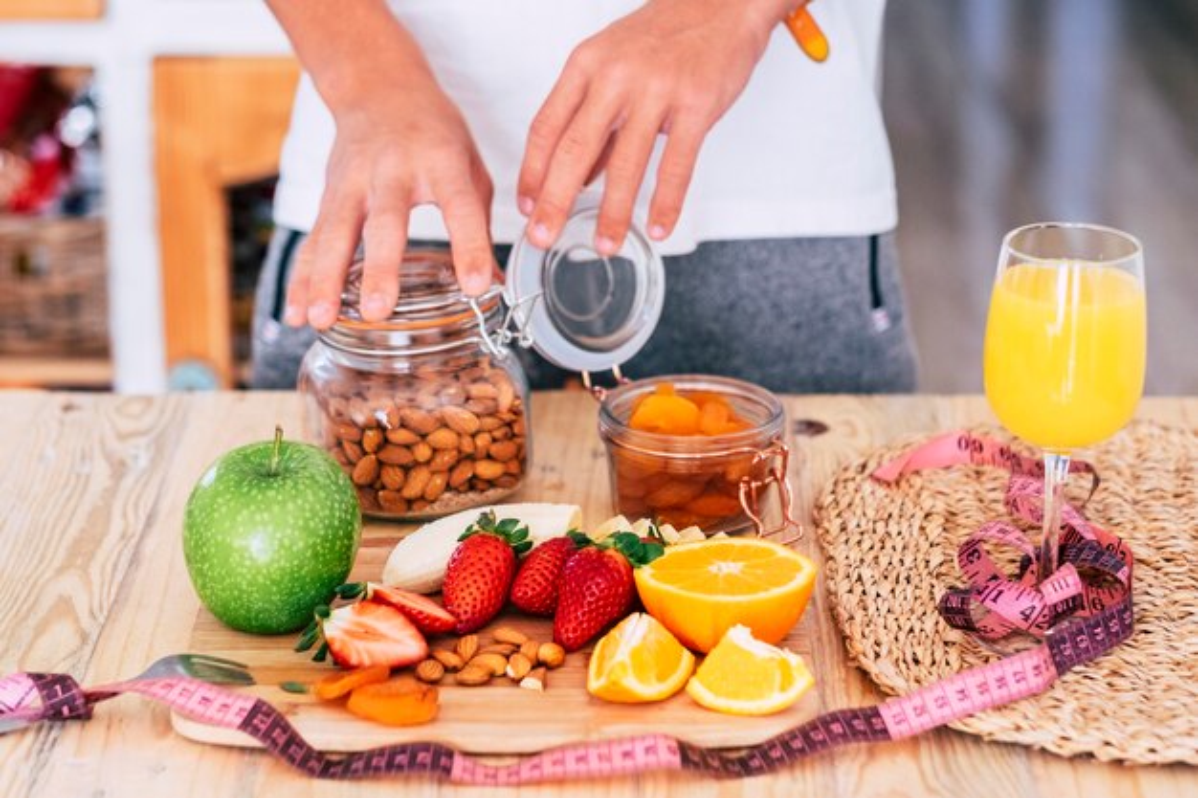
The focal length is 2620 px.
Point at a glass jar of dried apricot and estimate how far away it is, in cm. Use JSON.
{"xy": [695, 452], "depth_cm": 123.7}
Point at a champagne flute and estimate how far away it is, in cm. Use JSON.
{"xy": [1066, 345], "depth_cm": 113.1}
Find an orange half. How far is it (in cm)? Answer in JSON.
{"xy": [726, 590], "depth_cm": 114.0}
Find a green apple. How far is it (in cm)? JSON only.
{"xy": [270, 534], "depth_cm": 114.7}
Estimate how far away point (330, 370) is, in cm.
127.4
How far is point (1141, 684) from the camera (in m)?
1.116
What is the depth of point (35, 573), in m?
1.227
